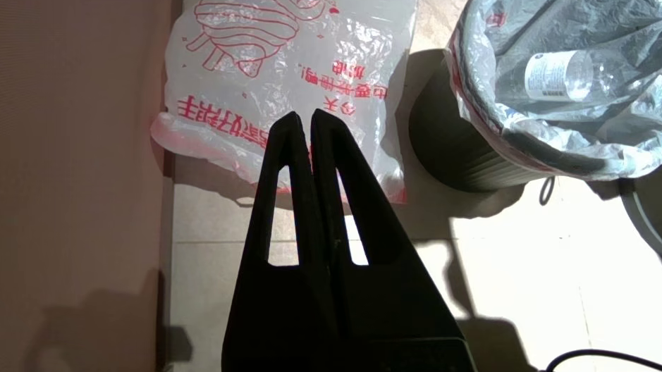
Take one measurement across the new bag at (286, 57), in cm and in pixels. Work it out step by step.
Physical span ≈ 36.6 cm
Endpoints: (169, 42), (403, 72)
Apparent span = sqrt((403 - 169)^2 + (72 - 42)^2) = 236 px
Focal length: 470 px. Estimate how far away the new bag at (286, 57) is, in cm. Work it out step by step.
Distance from the camera = focal length * physical span / apparent span = 470 * 36.6 / 236 = 72.9 cm
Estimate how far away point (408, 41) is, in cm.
75.7
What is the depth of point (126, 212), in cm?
50.4
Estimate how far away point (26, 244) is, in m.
0.297
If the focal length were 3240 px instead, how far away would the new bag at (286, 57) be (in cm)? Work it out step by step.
Distance from the camera = focal length * physical span / apparent span = 3240 * 36.6 / 236 = 502.5 cm
